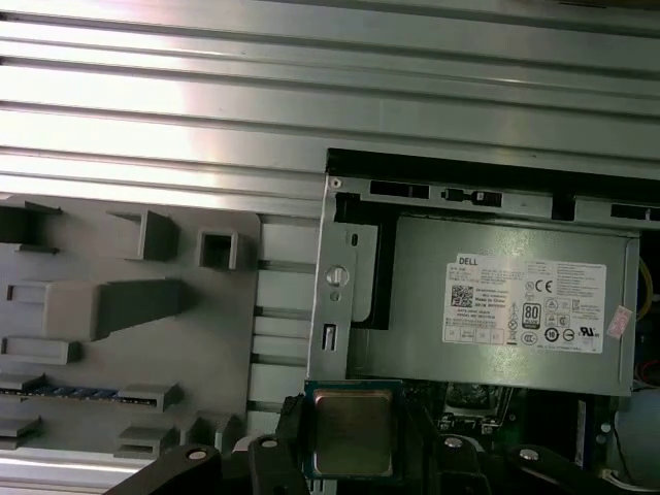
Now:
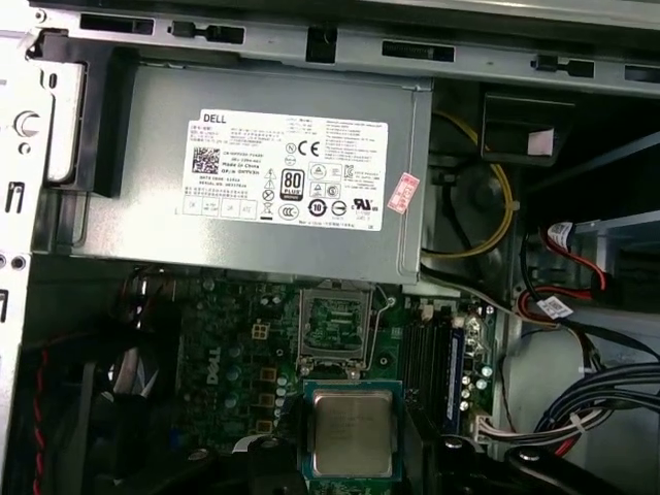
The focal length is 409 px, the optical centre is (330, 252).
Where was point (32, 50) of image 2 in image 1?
[336, 213]
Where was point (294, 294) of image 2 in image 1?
hidden
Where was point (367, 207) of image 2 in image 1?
[591, 334]
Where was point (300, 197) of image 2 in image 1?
[538, 326]
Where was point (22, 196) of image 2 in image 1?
[334, 335]
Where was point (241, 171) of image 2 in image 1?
[491, 305]
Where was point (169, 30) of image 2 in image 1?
[443, 195]
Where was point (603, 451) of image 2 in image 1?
out of view
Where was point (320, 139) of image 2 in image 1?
[552, 278]
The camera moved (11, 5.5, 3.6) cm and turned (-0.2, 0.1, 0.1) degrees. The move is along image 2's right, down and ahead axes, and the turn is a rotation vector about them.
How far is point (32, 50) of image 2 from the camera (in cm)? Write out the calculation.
In image 1: (336, 213)
Lens distortion: small
With the camera's turn undone = (336, 213) rotated by (0.2, -0.1, -0.1) degrees = (335, 212)
Parallax in x = 335 - 32 = 303 px
Pixels from centre = 335 - 330 = 5 px
Depth = (focal length * move right - pixels from centre * move ahead) / parallax = (409 * 11 - 5 * 3.6) / 303 = (4499 - 18) / 303 = 4481 / 303 = 14.8 cm
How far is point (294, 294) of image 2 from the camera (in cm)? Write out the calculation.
In image 1: hidden, so can't triangulate
Estimated depth: about 29.8 cm
